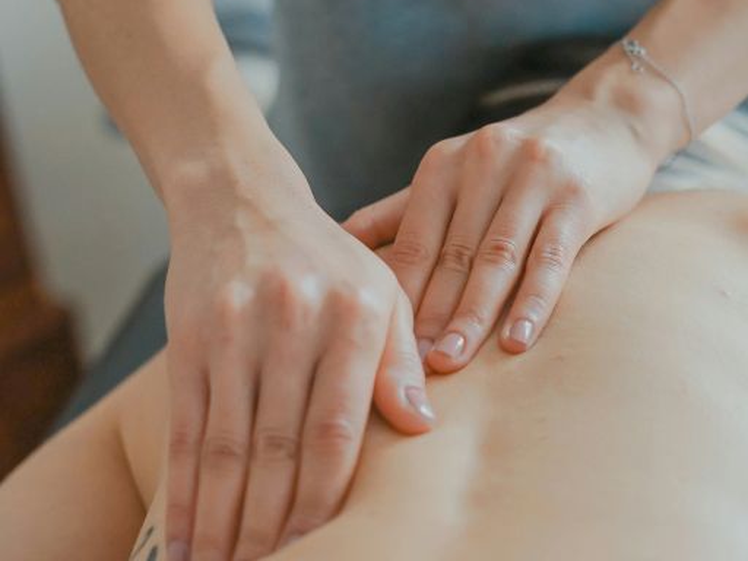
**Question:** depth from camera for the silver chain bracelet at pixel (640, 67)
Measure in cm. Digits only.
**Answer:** 81.1

